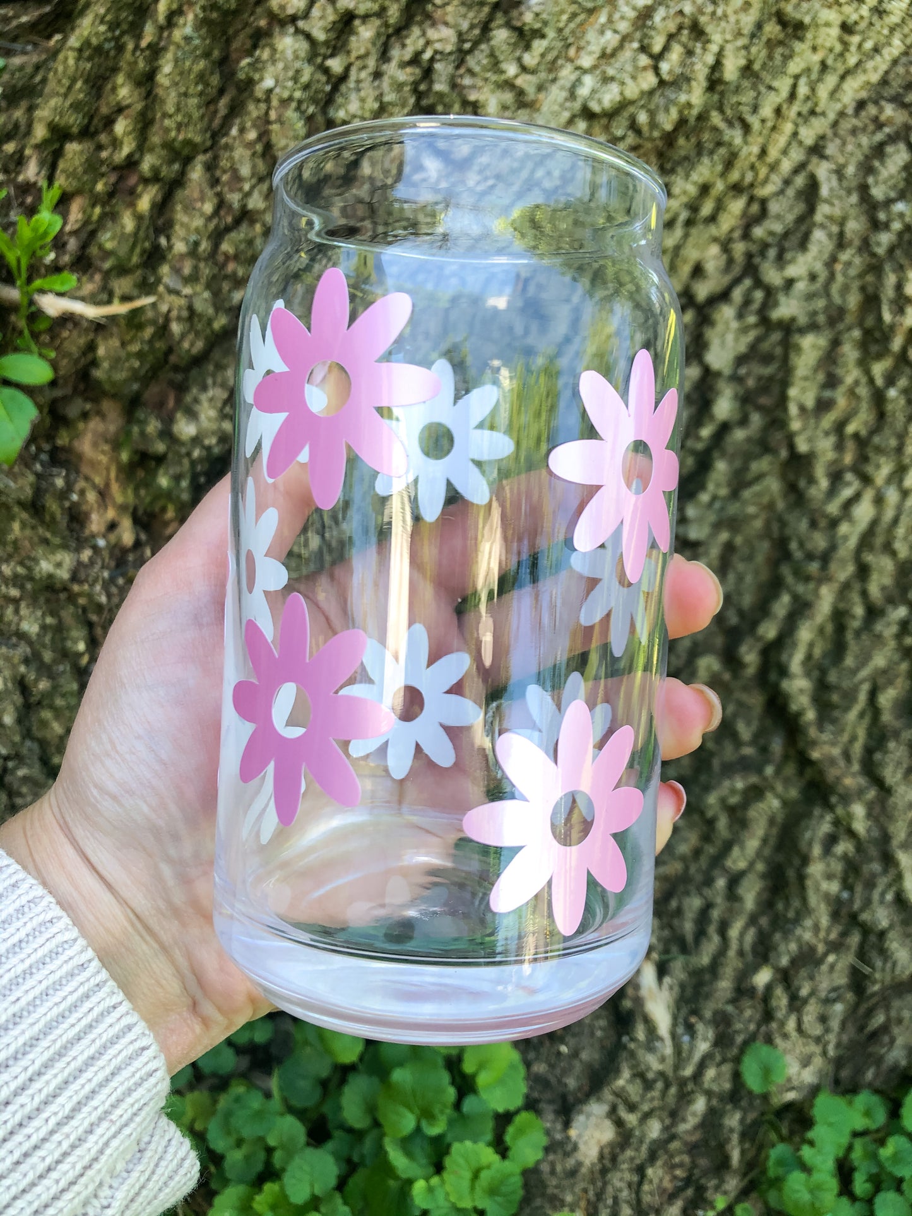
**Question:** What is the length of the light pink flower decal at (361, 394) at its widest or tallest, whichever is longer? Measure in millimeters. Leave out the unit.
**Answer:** 37

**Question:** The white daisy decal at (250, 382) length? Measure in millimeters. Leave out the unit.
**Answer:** 30

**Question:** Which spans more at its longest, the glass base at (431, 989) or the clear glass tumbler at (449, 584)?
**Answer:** clear glass tumbler

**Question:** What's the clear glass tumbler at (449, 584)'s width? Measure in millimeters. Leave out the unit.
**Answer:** 69

